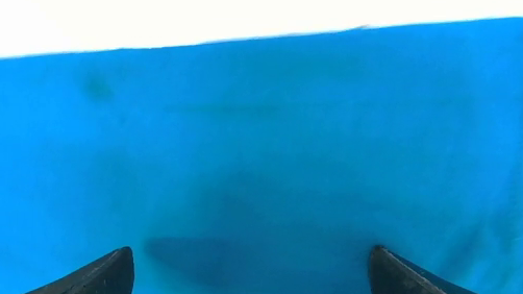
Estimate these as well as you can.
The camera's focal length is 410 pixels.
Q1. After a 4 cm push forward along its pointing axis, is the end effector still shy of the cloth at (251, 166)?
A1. no

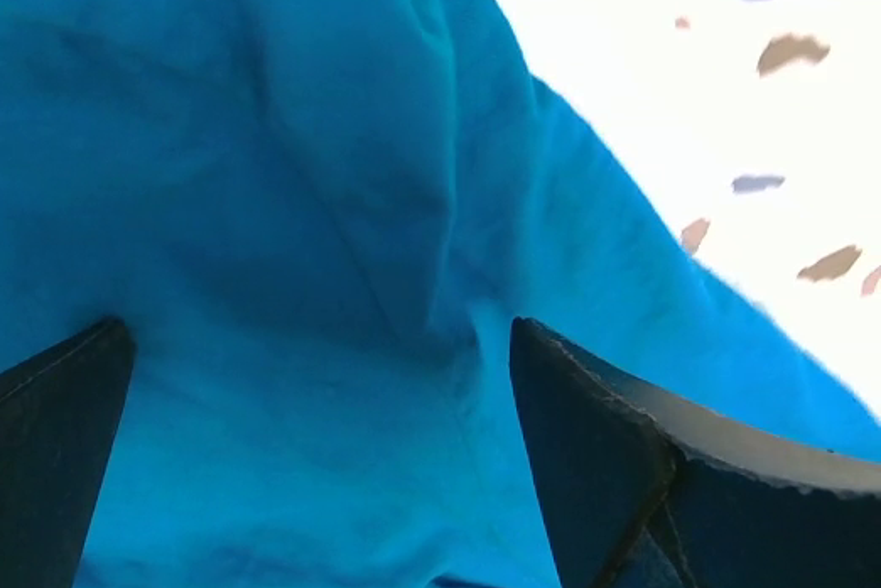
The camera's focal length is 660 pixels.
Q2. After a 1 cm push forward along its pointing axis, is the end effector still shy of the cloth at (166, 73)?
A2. yes

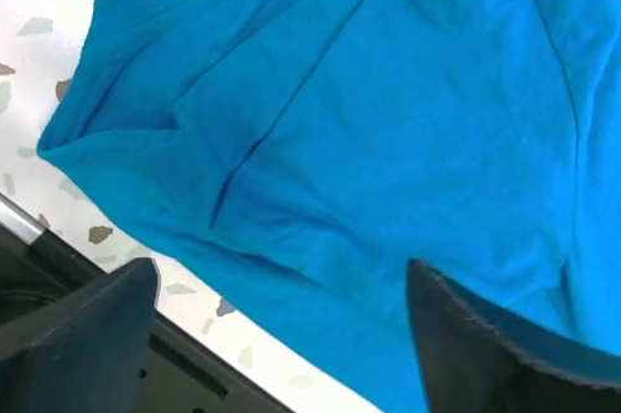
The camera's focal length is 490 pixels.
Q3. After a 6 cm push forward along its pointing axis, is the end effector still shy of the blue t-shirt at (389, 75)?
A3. yes

